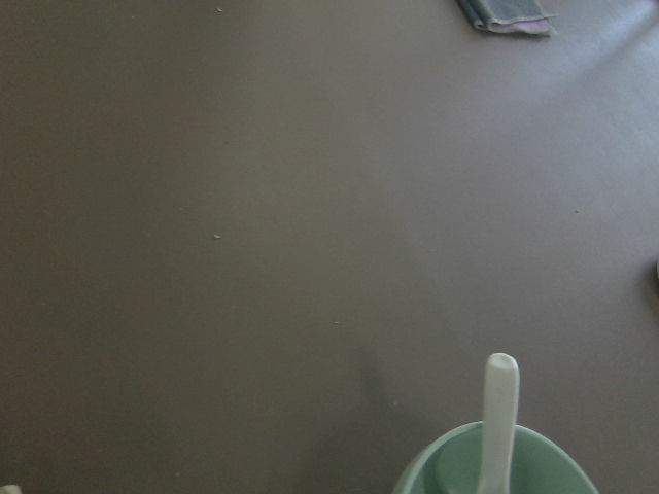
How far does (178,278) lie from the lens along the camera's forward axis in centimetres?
29.6

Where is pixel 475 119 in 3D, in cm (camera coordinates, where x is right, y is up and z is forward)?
(13.7, 12.3, 45.2)

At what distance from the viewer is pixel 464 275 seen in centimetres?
36.9

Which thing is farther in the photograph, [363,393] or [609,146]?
[609,146]

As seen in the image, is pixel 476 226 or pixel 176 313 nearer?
pixel 176 313

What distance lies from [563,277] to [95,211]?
0.360 meters

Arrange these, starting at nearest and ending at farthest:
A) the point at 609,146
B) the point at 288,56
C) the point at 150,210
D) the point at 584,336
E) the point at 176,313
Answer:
the point at 176,313, the point at 150,210, the point at 584,336, the point at 288,56, the point at 609,146

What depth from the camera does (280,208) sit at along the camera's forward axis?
342 mm

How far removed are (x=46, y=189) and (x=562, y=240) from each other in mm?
399

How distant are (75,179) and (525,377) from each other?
0.334 metres

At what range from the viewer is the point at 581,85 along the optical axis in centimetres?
53.8

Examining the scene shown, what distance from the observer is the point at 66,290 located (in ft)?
0.895

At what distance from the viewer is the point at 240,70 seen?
1.262ft

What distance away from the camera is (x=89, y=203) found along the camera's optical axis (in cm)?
29.8

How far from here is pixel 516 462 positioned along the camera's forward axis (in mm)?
271

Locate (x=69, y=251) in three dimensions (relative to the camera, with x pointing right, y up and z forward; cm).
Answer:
(-15.4, -0.1, 28.2)

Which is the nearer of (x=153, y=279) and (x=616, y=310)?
(x=153, y=279)

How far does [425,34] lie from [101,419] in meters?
0.444

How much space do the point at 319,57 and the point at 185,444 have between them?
0.326 metres

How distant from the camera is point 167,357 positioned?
27.5 centimetres

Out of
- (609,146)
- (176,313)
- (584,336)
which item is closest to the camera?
(176,313)

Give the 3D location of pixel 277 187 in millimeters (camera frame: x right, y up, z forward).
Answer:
(-38, 45, 348)

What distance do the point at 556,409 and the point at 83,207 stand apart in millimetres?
348
